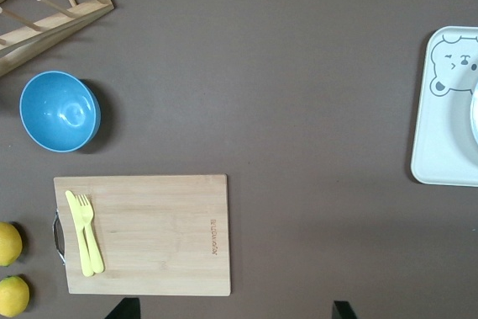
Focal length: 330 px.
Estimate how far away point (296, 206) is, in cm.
61.4
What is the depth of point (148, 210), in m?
0.61
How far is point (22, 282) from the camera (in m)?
0.65
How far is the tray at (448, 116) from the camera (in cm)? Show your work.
Actual size ~ 26.8 cm
Opposite edges: (466, 185), (473, 28)
Size in the image = sqrt((473 - 466)**2 + (185 - 28)**2) = 157 px
Depth = focal length * actual size / size in the image = 330 * 26.8 / 157 = 56.3 cm
